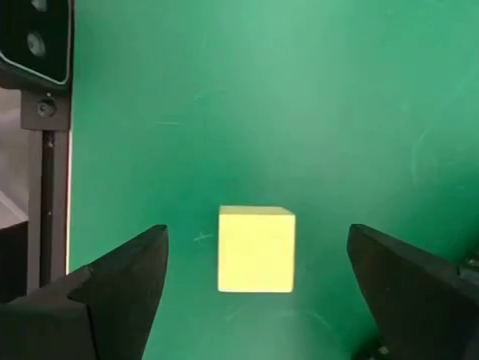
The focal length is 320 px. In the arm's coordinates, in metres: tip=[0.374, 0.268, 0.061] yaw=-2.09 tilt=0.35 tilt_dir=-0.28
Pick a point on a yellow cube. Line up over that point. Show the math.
Yellow cube: pixel (254, 249)
Where the gripper would land: (258, 227)
Gap right in the image ≈ -0.002 m
Gap up in the image ≈ -0.009 m
Image right, in the arm's axes = (cos(yaw), sin(yaw)) = (cos(-2.09), sin(-2.09)) = (-0.496, -0.868)
Image up, in the arm's axes = (-sin(yaw), cos(yaw)) = (0.868, -0.496)
Move = gap right × image right + gap up × image up = -0.002 × (-0.496, -0.868) + (-0.009) × (0.868, -0.496) = (-0.007, 0.006) m
Goal = tip + move = (0.374, 0.268) + (-0.007, 0.006) = (0.367, 0.274) m
Distance to move = √((-0.007)² + 0.006²) = 0.009 m
Lined up before the move (within 0.02 m)? 0.009 < 0.02, so yes
